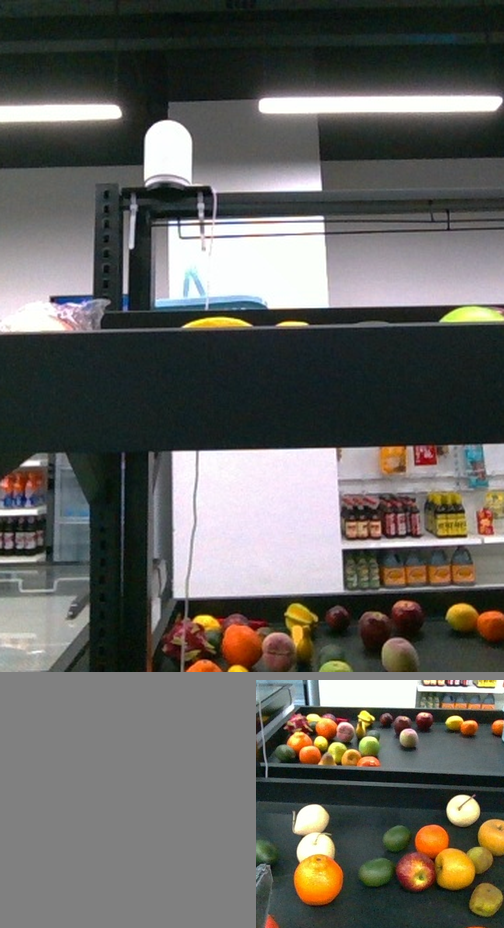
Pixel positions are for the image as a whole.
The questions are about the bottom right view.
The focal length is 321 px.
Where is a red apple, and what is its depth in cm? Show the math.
Position in the image: (416, 871)
Endpoints: (415, 852), (415, 891)
Size in pixels = 891 - 852 = 39 px
Real size ≈ 8.3 cm
Depth = focal length × real size / size in pixels = 321 × 8.3 / 39 = 68.3 cm
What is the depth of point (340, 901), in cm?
66.1
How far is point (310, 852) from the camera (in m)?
0.71
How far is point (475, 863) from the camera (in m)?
0.72
